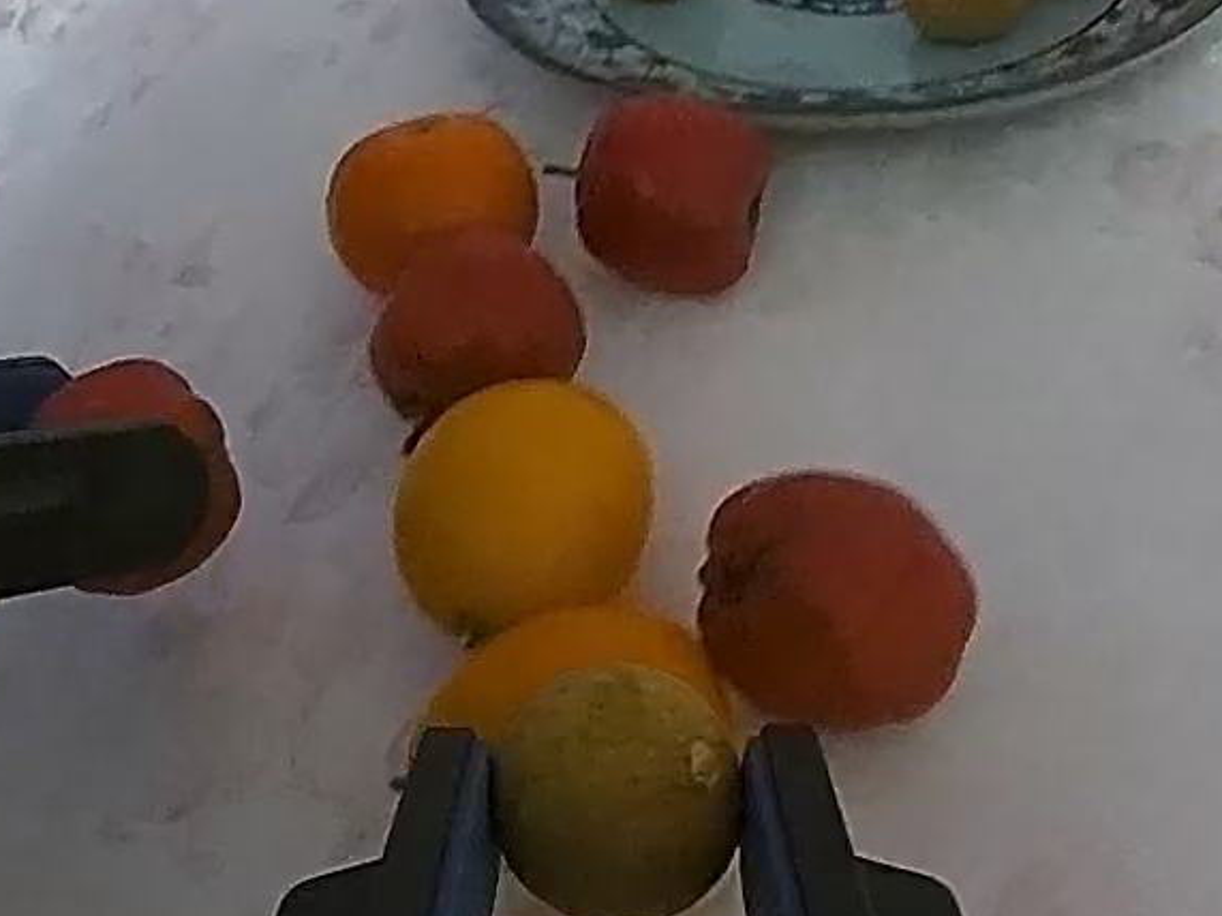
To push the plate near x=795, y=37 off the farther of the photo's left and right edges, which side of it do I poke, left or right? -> right
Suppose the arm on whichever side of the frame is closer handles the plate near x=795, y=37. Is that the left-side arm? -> no
